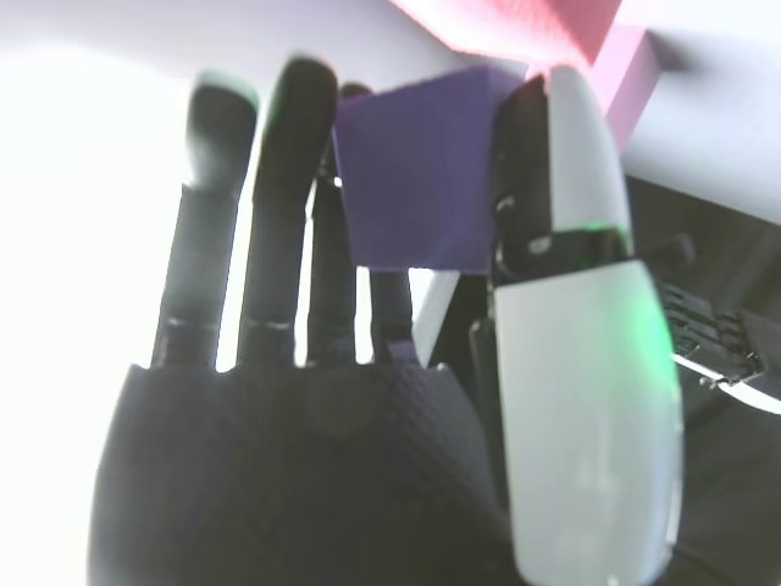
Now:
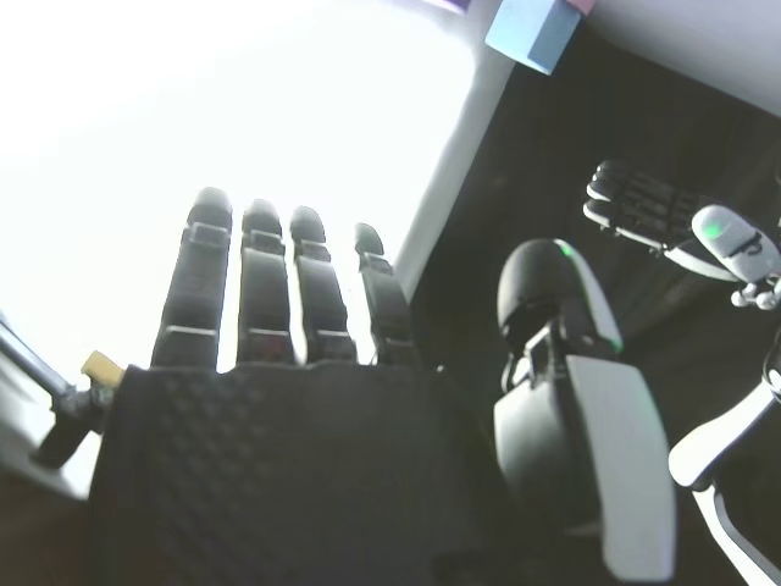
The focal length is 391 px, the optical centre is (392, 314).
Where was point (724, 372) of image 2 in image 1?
[752, 478]
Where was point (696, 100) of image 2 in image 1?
[675, 210]
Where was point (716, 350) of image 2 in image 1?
[740, 455]
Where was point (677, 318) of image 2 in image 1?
[693, 425]
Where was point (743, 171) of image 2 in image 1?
[734, 273]
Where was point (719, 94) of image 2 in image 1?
[697, 203]
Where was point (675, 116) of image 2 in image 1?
[657, 226]
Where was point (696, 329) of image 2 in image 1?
[714, 434]
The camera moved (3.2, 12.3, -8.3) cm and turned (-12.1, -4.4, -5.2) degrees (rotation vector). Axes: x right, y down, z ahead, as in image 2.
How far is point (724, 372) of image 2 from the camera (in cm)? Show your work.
Match in image 1: (752, 478)
Lens distortion: too large to triangulate
Estimated depth ≈ 87.4 cm
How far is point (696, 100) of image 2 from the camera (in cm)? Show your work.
Match in image 1: (675, 210)
Lens distortion: too large to triangulate
Estimated depth ≈ 71.0 cm
